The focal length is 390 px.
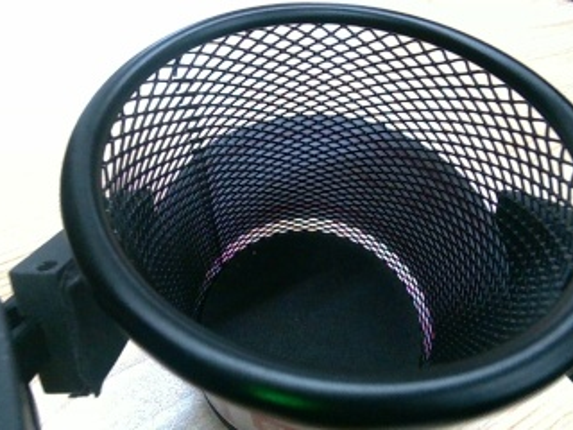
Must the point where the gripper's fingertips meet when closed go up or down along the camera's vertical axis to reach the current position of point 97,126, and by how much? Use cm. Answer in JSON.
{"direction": "up", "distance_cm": 1.9}

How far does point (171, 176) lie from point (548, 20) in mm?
332

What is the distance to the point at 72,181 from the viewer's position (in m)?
0.06

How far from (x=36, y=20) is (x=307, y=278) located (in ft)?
0.90

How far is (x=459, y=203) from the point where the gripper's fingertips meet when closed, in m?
0.04

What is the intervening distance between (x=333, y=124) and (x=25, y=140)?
17.0 centimetres

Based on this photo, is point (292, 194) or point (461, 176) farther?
point (292, 194)

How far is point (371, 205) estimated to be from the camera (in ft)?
0.46

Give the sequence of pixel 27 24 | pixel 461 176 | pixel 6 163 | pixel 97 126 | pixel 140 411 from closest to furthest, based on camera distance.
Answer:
1. pixel 97 126
2. pixel 461 176
3. pixel 140 411
4. pixel 6 163
5. pixel 27 24

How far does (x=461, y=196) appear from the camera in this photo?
109 mm

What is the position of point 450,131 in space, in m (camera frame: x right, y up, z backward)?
(0.046, 0.023, -0.107)

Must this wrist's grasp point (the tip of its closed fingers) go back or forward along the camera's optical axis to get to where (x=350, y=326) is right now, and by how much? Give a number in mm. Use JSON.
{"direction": "forward", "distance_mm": 20}

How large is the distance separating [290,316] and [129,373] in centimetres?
6.0

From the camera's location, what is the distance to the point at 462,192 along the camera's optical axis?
0.354 ft

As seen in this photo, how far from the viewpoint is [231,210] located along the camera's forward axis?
0.441 ft

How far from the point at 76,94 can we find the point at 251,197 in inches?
6.09

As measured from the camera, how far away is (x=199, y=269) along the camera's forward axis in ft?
0.43

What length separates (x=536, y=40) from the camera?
27.4 centimetres

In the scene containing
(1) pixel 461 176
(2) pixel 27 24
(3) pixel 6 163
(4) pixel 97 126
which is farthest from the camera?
(2) pixel 27 24

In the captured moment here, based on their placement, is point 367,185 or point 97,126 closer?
point 97,126

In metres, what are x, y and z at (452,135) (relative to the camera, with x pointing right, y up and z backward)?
(0.047, 0.023, -0.108)

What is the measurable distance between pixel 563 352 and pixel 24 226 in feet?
0.64

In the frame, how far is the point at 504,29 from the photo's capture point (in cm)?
28.2

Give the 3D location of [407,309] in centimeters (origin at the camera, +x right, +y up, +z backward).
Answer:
(4.3, -3.3, -13.6)

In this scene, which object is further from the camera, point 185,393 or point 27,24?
point 27,24

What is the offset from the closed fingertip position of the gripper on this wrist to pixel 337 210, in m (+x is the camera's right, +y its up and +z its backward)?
(0.006, 0.004, -0.036)

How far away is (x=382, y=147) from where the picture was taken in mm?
121
